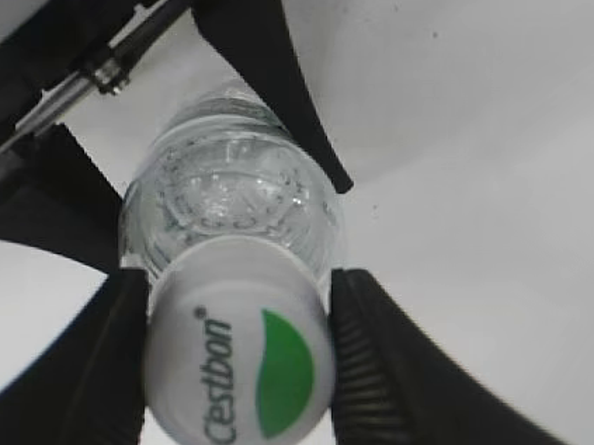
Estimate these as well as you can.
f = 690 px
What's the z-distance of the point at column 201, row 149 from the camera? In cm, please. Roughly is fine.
16
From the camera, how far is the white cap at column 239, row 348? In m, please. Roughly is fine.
0.10
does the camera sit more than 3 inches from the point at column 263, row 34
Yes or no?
yes
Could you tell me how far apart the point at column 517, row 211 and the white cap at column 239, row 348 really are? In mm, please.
208
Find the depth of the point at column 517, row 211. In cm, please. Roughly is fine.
29
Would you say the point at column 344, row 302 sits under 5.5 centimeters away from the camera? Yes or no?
no
